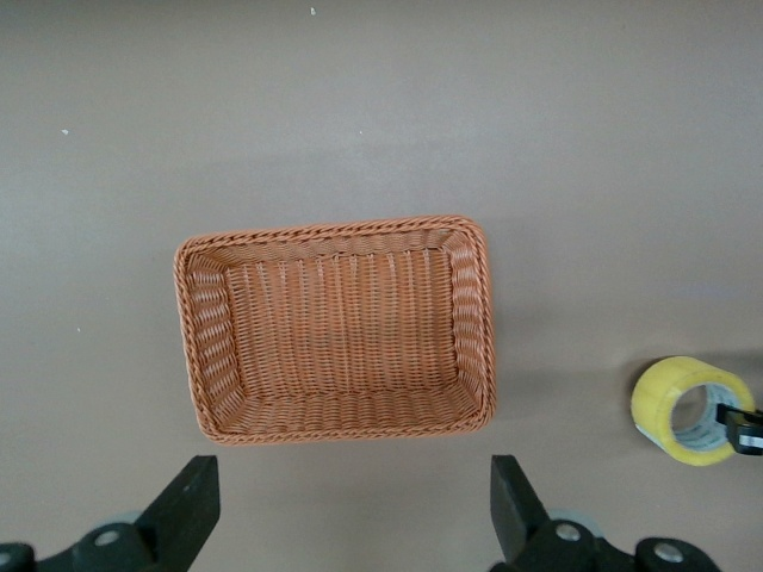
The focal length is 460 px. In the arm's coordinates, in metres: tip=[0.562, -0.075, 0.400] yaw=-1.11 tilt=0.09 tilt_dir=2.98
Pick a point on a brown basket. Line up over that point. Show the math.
Brown basket: at (483, 310)
Where the gripper would land: (394, 289)
Error right in the picture: about 0.097 m
Error up in the picture: about -0.014 m
Picture right, in the arm's axes = (cos(yaw), sin(yaw)) = (cos(-1.11), sin(-1.11)) = (0.445, -0.896)
Picture up, in the arm's axes = (-sin(yaw), cos(yaw)) = (0.896, 0.445)
Move = error right * picture right + error up * picture up = 0.097 * (0.445, -0.896) + (-0.014) * (0.896, 0.445) = (0.031, -0.093) m
Target = tip + move = (0.562, -0.075) + (0.031, -0.093) = (0.593, -0.168) m
Distance to move = sqrt(0.031^2 + (-0.093)^2) = 0.098 m
Lined up already (within 0.02 m)? 0.098 >= 0.02, so no
